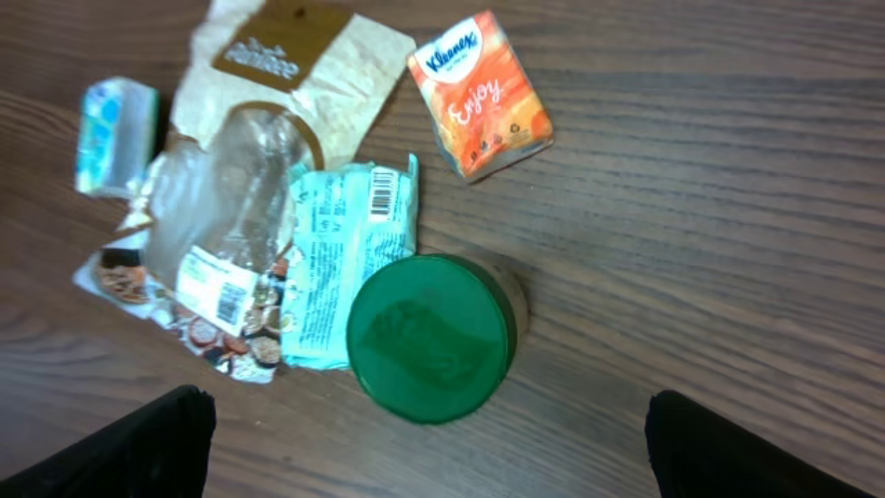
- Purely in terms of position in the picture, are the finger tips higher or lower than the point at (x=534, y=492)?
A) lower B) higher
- B)
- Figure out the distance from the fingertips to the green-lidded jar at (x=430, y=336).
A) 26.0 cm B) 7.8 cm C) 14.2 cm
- B)
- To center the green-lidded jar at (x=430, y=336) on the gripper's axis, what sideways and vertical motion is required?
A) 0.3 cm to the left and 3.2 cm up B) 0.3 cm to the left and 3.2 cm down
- B)
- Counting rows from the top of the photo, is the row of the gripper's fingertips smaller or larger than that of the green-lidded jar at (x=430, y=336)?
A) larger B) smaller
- A)
